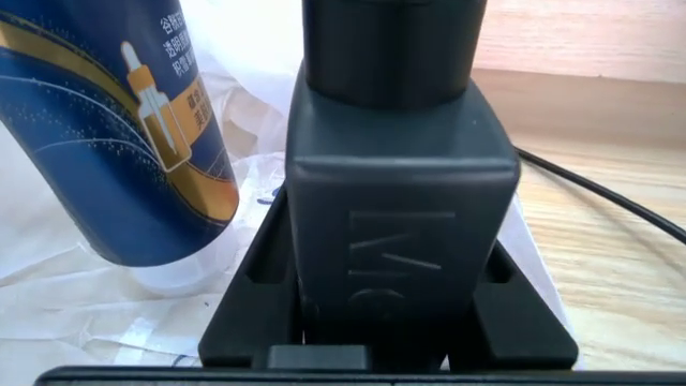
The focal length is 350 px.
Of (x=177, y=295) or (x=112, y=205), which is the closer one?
(x=112, y=205)

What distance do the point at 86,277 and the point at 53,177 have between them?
0.068 meters

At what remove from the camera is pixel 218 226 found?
12.6cm

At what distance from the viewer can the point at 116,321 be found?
0.124 metres

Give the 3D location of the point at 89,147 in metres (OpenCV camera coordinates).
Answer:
(-0.059, -0.011, 0.083)

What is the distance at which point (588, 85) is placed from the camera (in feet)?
0.950

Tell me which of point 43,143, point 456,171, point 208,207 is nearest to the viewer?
point 456,171

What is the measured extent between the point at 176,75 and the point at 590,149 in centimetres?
24.0

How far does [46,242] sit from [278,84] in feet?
0.411

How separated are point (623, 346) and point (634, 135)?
0.575ft

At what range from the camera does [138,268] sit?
114 millimetres

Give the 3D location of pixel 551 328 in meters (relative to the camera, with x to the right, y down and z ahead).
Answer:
(0.043, 0.027, 0.070)

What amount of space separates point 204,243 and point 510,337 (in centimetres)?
9.8

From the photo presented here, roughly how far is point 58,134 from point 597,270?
18.9 cm

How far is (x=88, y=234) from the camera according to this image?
0.102m

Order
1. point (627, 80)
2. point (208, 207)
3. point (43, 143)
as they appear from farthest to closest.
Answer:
point (627, 80), point (208, 207), point (43, 143)

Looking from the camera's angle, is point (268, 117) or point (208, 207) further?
point (268, 117)

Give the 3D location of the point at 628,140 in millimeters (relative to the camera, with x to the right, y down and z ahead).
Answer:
(191, -35, 228)

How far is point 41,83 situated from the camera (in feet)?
0.236

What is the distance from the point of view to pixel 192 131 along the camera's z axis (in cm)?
10.7

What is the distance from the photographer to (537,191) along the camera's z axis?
0.619 feet

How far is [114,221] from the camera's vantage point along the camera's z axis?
97 mm

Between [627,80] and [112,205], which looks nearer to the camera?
[112,205]
